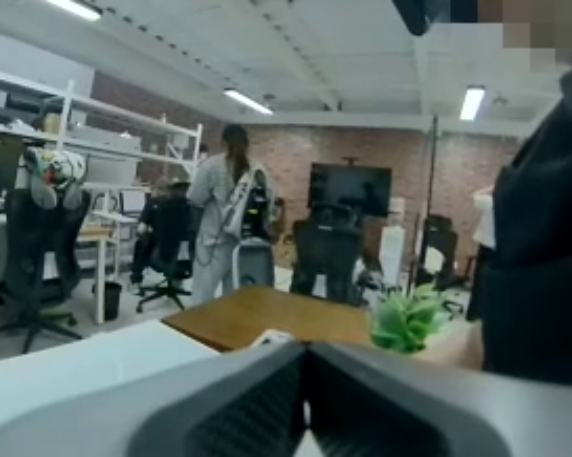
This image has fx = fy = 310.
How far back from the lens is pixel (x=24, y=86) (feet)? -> Roughly 6.8 ft
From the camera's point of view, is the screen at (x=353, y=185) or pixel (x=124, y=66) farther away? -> The screen at (x=353, y=185)
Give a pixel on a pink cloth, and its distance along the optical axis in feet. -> I can't tell, because I don't see any pink cloth.
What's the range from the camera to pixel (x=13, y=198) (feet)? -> Roughly 4.4 ft
